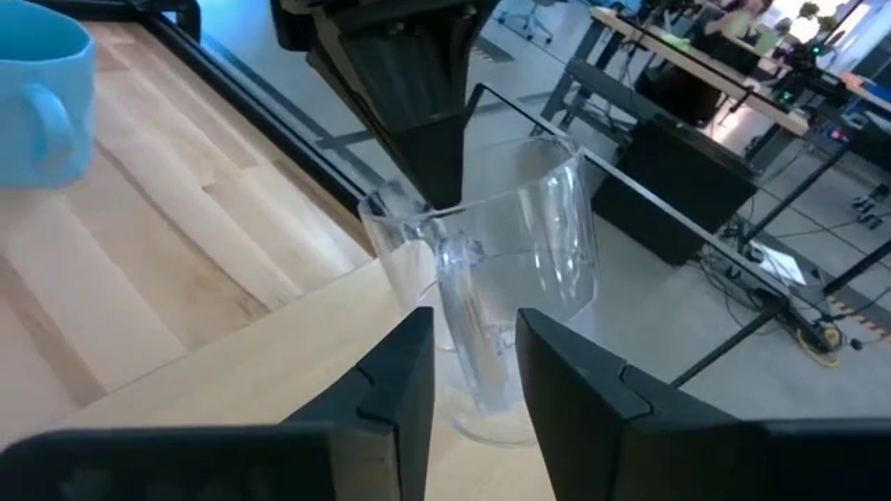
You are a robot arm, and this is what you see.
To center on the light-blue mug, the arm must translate left.
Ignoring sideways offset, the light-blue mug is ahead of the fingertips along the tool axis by 24.9 cm.
